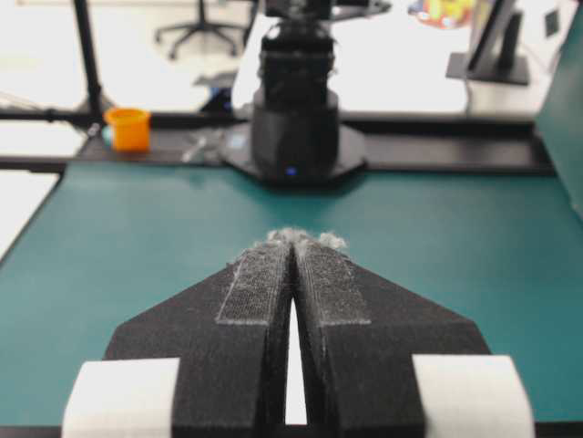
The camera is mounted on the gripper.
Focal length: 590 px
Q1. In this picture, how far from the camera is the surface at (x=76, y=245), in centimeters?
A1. 67.0 cm

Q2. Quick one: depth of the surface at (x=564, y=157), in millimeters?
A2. 832 mm

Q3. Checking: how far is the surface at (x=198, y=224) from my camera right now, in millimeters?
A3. 717 mm

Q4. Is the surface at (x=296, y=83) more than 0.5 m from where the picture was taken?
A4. yes

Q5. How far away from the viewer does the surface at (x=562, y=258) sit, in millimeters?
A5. 681 mm

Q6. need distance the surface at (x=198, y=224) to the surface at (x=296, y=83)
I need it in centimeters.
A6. 20.8 cm

